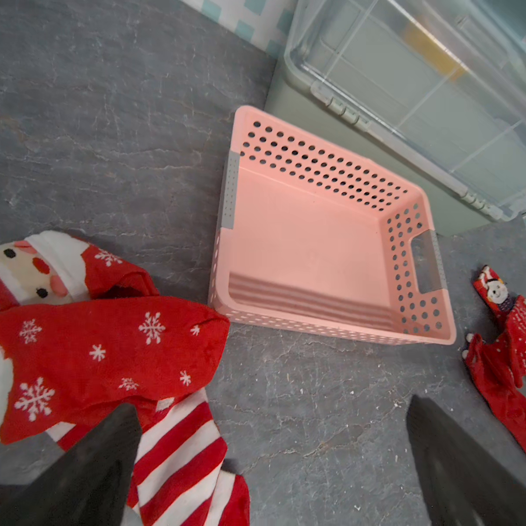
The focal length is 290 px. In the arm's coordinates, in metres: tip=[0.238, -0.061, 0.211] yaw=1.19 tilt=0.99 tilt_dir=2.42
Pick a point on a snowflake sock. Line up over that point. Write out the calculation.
Snowflake sock: at (53, 269)
Going straight down, the gripper lands at: (170, 411)
Error right in the image: about -0.106 m
Error up in the image: about 0.095 m
Image right, in the arm's axes = (cos(yaw), sin(yaw)) = (cos(1.19), sin(1.19)) = (0.372, 0.928)
Image up, in the arm's axes = (-sin(yaw), cos(yaw)) = (-0.928, 0.372)
Move = error right * image right + error up * image up = -0.106 * (0.372, 0.928) + 0.095 * (-0.928, 0.372) = (-0.128, -0.063) m
New position = tip + move = (0.238, -0.061) + (-0.128, -0.063) = (0.110, -0.124) m
Distance to move = sqrt((-0.128)^2 + (-0.063)^2) = 0.143 m
Lined up already (within 0.02 m)? 0.143 >= 0.02, so no
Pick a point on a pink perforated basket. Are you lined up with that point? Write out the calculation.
Pink perforated basket: at (316, 264)
Going straight down, the gripper lands at: (170, 411)
Error right in the image: about 0.164 m
Error up in the image: about 0.160 m
Image right, in the arm's axes = (cos(yaw), sin(yaw)) = (cos(1.19), sin(1.19)) = (0.372, 0.928)
Image up, in the arm's axes = (-sin(yaw), cos(yaw)) = (-0.928, 0.372)
Move = error right * image right + error up * image up = 0.164 * (0.372, 0.928) + 0.160 * (-0.928, 0.372) = (-0.087, 0.212) m
New position = tip + move = (0.238, -0.061) + (-0.087, 0.212) = (0.151, 0.151) m
Distance to move = sqrt((-0.087)^2 + 0.212^2) = 0.229 m
Lined up (within 0.02 m)? 0.229 >= 0.02, so no
